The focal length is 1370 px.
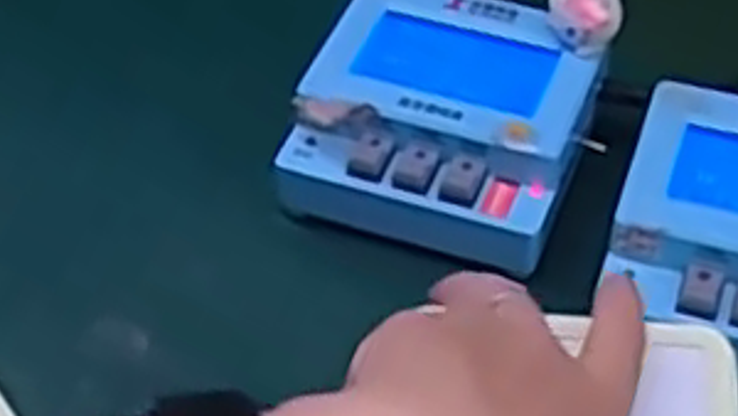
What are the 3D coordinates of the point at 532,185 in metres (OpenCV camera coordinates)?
(0.059, -0.008, 0.492)

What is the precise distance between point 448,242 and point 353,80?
2.83 inches

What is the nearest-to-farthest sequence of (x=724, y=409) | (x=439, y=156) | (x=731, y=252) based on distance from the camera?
(x=724, y=409)
(x=731, y=252)
(x=439, y=156)

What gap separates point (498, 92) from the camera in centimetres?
50.8

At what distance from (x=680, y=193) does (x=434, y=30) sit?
0.122 meters

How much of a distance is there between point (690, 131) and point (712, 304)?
6.8 cm

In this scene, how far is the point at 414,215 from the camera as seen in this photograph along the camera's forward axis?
0.501 meters

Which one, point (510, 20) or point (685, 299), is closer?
point (685, 299)

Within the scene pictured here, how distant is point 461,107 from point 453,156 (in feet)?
0.060

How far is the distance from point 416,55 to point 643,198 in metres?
0.109

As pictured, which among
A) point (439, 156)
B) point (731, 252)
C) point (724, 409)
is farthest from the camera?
point (439, 156)

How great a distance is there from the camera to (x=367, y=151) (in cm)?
50.3

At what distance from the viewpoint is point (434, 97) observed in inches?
19.79

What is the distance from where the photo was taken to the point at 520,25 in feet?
1.733

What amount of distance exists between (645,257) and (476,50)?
0.370ft

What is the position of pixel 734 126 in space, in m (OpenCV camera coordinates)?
(0.131, -0.029, 0.489)

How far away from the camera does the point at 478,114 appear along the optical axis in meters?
0.496

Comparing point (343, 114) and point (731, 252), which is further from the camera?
point (343, 114)

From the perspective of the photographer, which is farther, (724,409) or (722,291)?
(722,291)

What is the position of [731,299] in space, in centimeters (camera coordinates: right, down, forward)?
(12.1, 3.0, 45.2)

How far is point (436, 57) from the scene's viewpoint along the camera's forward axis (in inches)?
20.56

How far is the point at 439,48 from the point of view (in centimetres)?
52.6

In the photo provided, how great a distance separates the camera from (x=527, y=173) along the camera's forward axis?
1.621ft
